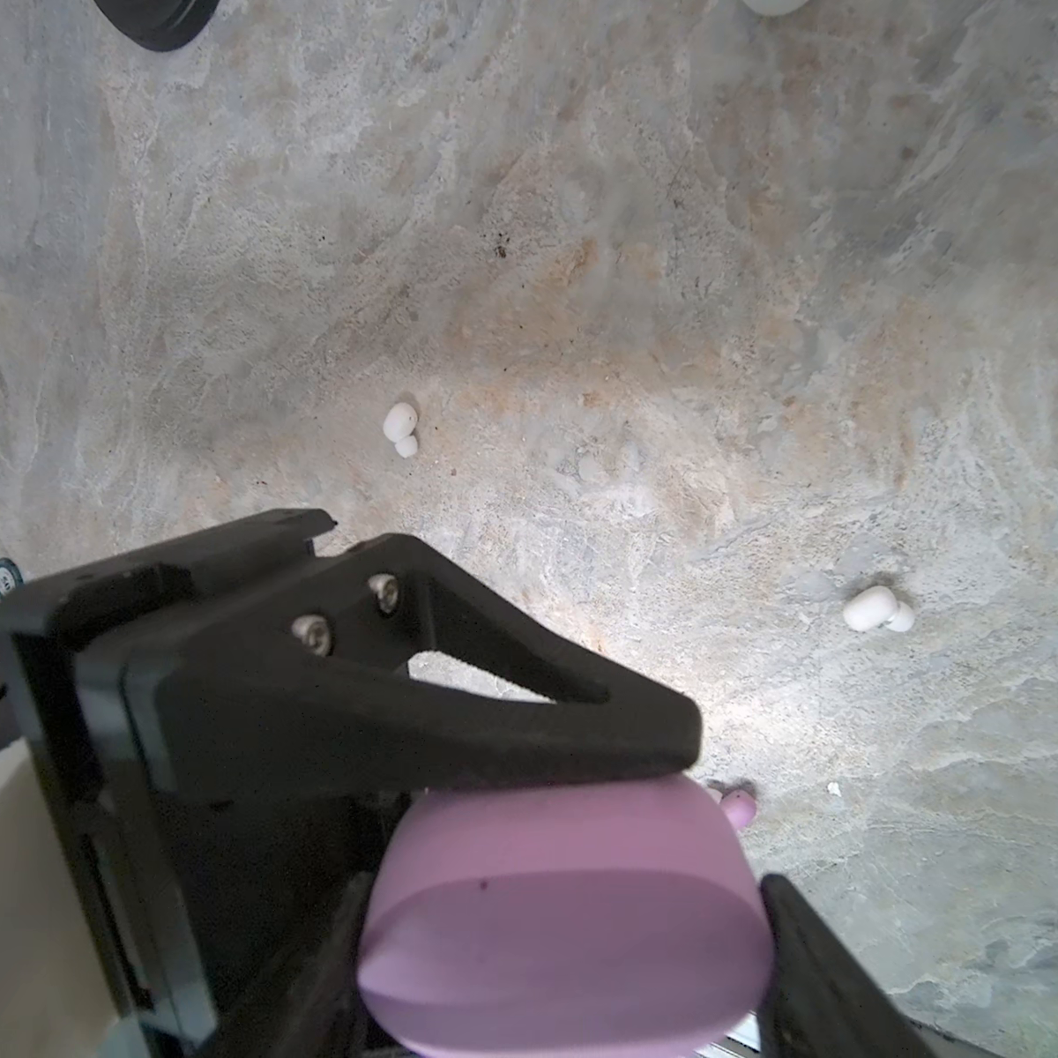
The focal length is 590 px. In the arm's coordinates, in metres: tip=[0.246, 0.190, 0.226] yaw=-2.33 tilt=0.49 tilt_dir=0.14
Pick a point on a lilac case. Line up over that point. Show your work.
Lilac case: pixel (565, 904)
Going straight down, the gripper lands at: (559, 900)
Error right in the image ≈ 0.006 m
Error up in the image ≈ 0.011 m
Image right, in the arm's axes = (cos(yaw), sin(yaw)) = (cos(-2.33), sin(-2.33)) = (-0.688, -0.725)
Image up, in the arm's axes = (-sin(yaw), cos(yaw)) = (0.725, -0.688)
Move = error right * image right + error up * image up = 0.006 * (-0.688, -0.725) + 0.011 * (0.725, -0.688) = (0.004, -0.012) m
Target = tip + move = (0.246, 0.190) + (0.004, -0.012) = (0.250, 0.178) m
Length of the move = sqrt(0.004^2 + (-0.012)^2) = 0.013 m
Lined up before moving (within 0.02 m)? 0.013 < 0.02, so yes
